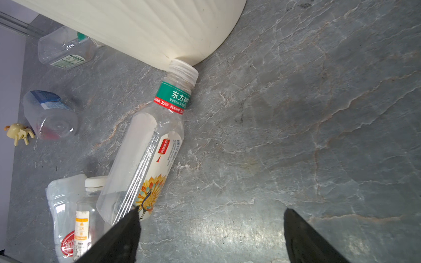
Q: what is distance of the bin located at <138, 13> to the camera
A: The bin located at <138, 13> sits about 14.2 cm away.
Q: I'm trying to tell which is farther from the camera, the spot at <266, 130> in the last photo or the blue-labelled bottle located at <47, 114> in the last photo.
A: The blue-labelled bottle located at <47, 114> in the last photo is farther.
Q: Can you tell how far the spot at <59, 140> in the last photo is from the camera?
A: About 41.8 cm from the camera.
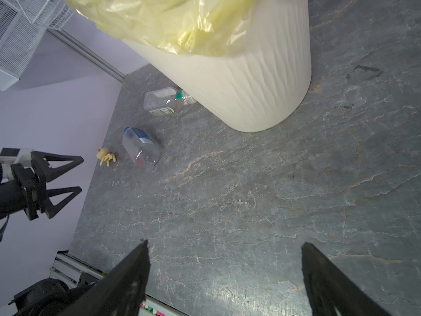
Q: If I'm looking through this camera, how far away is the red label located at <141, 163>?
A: Maybe 50.0 cm.
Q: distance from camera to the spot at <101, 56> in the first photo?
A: Roughly 36.2 cm.
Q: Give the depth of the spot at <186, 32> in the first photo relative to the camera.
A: Around 18.0 cm.
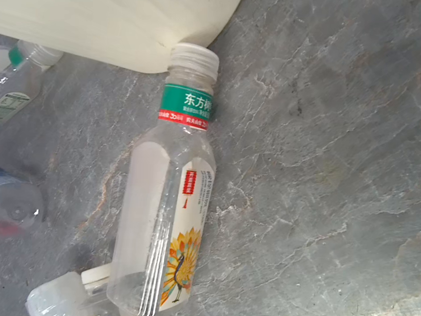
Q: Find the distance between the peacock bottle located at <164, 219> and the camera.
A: The depth is 23.3 cm.
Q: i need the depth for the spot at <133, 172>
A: That's 25.3 cm.
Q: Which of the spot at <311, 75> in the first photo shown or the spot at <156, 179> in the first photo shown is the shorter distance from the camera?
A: The spot at <311, 75> in the first photo shown is closer to the camera.
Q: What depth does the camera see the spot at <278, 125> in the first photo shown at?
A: Approximately 18.9 cm.
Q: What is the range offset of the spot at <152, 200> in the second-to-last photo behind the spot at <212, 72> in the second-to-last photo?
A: The gap is 28.2 cm.
